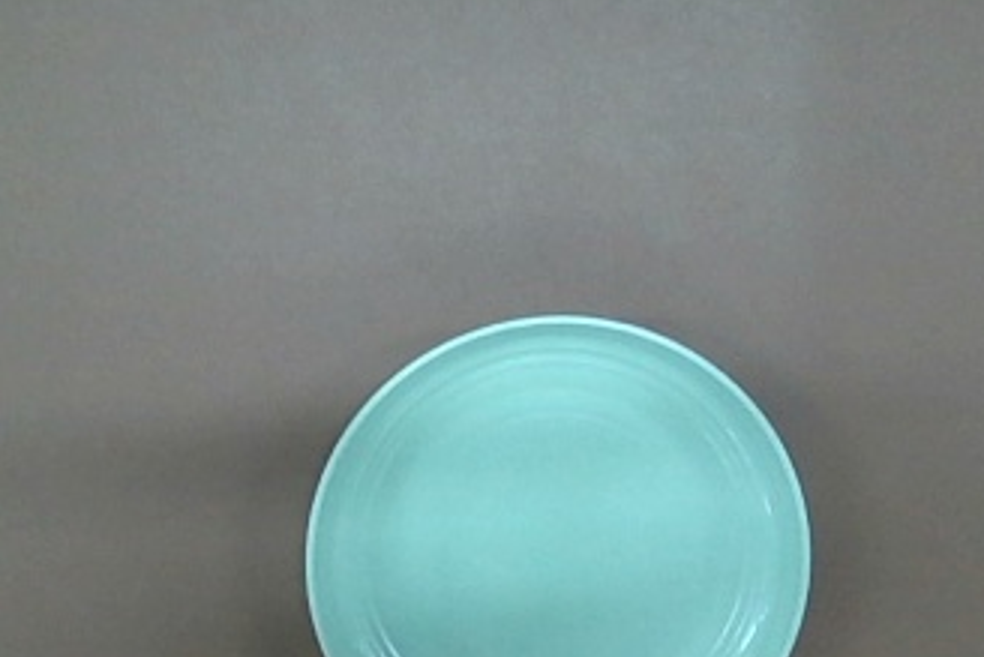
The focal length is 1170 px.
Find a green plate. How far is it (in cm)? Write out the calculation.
Location: (559, 544)
Opposite edges: (307, 561), (808, 561)
Apparent span = 808 − 307 = 501 px
Real span ≈ 19.6 cm
Depth = focal length × real span / apparent span = 1170 × 19.6 / 501 = 45.8 cm
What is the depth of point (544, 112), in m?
0.445
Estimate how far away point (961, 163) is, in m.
0.452
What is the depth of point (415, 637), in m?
0.477
